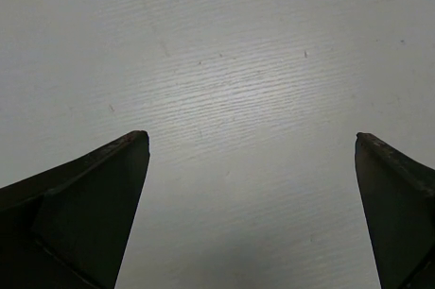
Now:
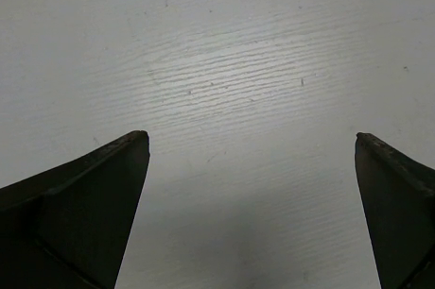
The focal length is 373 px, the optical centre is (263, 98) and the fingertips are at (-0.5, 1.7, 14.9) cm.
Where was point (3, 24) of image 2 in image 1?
[25, 1]
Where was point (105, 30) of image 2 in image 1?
[119, 8]
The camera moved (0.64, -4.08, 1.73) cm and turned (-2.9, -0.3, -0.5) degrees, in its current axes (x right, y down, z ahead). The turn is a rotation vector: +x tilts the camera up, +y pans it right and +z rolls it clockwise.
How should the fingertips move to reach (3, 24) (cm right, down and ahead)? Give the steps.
Match in image 1: (25, 1)
Lens distortion: small
Corrected for the turn = (25, 1) rotated by (2.9, 0.3, 0.5) degrees = (25, -21)
Disparity in y = -21 - 24 = -45 px
Pixels from centre = -21 - 98 = -119 px
Depth = (focal length * move down - pixels from centre * move ahead) / disparity = (373 * (-4.08) - (-119) * 1.73) / (-45) = (-1521.84 - (-205.87)) / (-45) = -1315.97 / (-45) = 29.2 cm
Right of the camera: about -20.7 cm
Down from the camera: about -5.9 cm
From the fingertips = (right, down, depth) - fingertips = (-20.7, -5.9, 29.2) - (-0.5, 1.7, 14.9) = (-20.2, -7.6, 14.3) cm
If I closed now, would that point be between the fingertips? no
